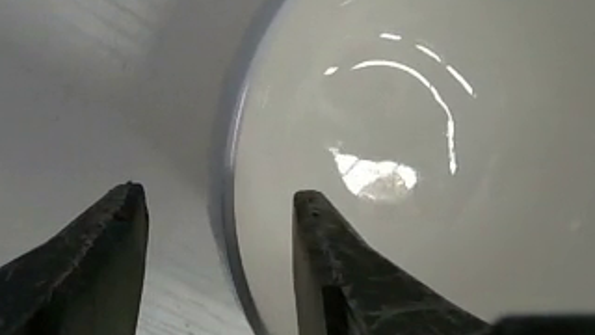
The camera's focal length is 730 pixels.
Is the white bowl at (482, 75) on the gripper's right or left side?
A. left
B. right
B.

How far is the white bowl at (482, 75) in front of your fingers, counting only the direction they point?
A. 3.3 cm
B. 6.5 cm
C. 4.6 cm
C.

